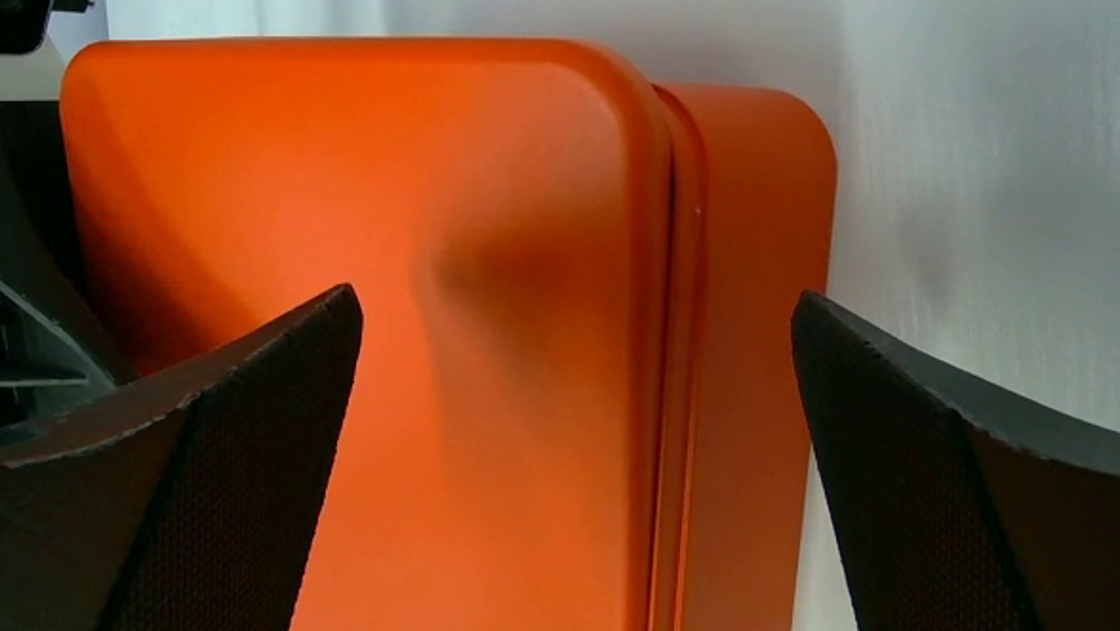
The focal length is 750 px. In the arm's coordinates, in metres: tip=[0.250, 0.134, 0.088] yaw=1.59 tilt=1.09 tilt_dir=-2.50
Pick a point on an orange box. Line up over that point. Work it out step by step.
Orange box: pixel (578, 246)
Going straight down, the gripper lands at: (573, 312)
Gap right in the image ~ 0.007 m
Gap up in the image ~ 0.014 m
Image right, in the arm's axes = (cos(yaw), sin(yaw)) = (cos(1.59), sin(1.59)) = (-0.019, 1.000)
Image up, in the arm's axes = (-sin(yaw), cos(yaw)) = (-1.000, -0.019)
Move = gap right * image right + gap up * image up = 0.007 * (-0.019, 1.000) + 0.014 * (-1.000, -0.019) = (-0.014, 0.007) m
New position = tip + move = (0.250, 0.134) + (-0.014, 0.007) = (0.236, 0.141) m
Distance to move = sqrt((-0.014)**2 + 0.007**2) = 0.016 m
Lined up before the move (within 0.02 m)? 0.016 < 0.02, so yes
